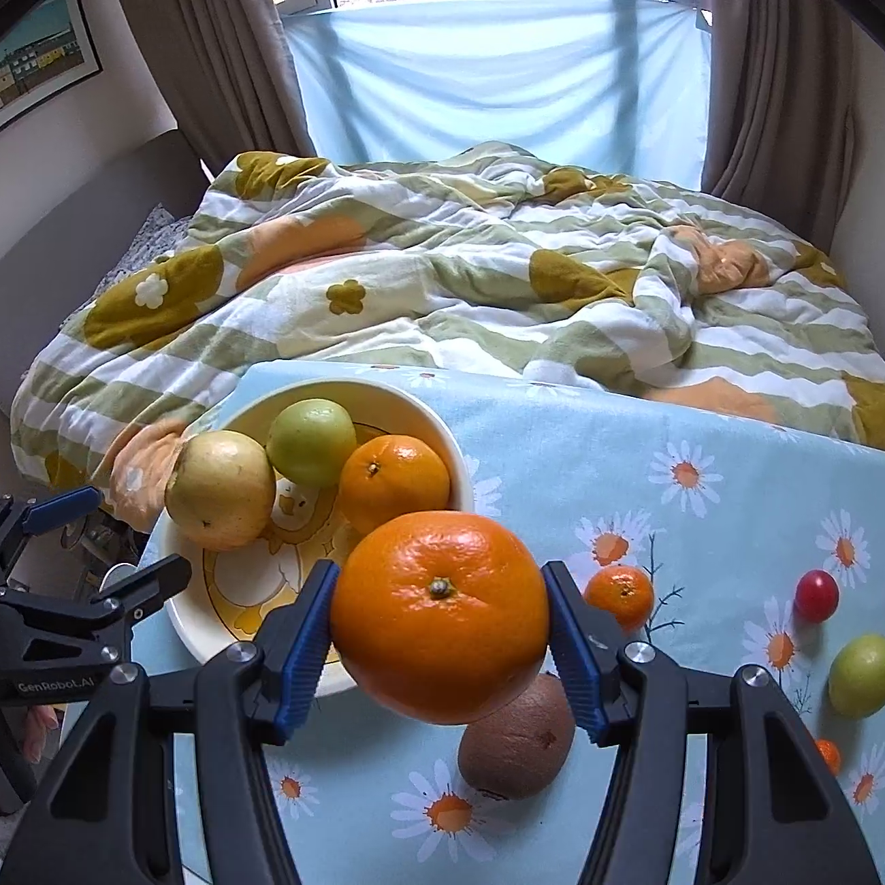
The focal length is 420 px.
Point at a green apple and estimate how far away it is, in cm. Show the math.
Position in the image: (312, 438)
Endpoints: (290, 480), (331, 401)
Span in the image = √((331 - 290)² + (480 - 401)²) = 89 px
True span ≈ 5.2 cm
Distance = focal length × true span / span in the image = 420 × 5.2 / 89 = 24.5 cm
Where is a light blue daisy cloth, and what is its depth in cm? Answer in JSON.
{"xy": [728, 508], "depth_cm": 21.8}
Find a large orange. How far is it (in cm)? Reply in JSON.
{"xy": [441, 606], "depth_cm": 8.7}
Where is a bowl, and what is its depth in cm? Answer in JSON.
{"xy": [233, 588], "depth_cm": 23.3}
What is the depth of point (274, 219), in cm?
68.7
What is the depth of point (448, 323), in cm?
59.0
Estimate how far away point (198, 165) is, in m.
1.036
